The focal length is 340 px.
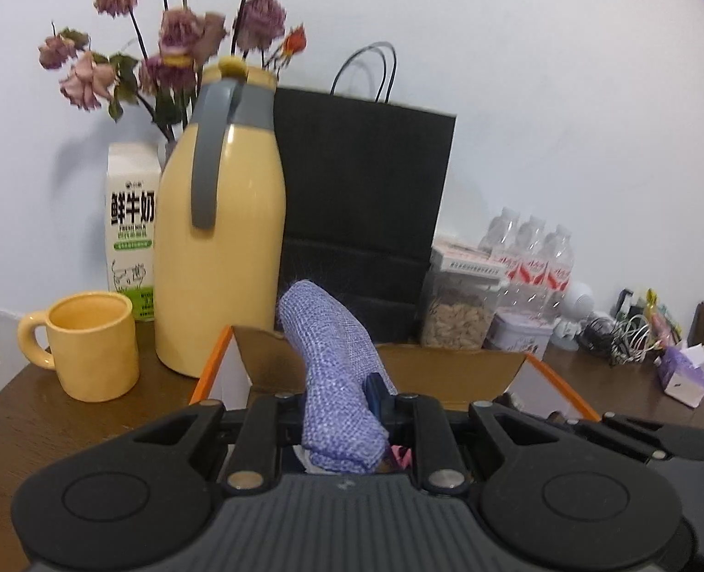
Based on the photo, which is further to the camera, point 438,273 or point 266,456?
point 438,273

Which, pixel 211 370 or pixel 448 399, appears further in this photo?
pixel 448 399

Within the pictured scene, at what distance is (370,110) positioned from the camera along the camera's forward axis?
39.9 cm

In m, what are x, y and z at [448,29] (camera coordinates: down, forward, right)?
(-0.439, 0.448, 0.166)

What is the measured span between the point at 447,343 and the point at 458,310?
0.054m

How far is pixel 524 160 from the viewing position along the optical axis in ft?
1.749

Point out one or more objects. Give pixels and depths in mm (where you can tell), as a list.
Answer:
- folded purple woven cloth (338, 379): 119 mm
- brown worktop (42, 416)

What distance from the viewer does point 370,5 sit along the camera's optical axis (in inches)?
16.83

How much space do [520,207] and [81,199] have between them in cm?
81.9

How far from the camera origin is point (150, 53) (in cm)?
40.9

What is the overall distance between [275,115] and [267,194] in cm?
16.2

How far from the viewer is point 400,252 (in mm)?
447

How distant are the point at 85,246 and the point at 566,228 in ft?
2.997

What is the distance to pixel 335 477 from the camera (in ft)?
0.196

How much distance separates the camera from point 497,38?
17.87 inches

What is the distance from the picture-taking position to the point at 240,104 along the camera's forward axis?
0.273 m

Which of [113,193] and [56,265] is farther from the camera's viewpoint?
[56,265]

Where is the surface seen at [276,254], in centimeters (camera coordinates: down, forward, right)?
(-3.3, 34.7, -7.8)
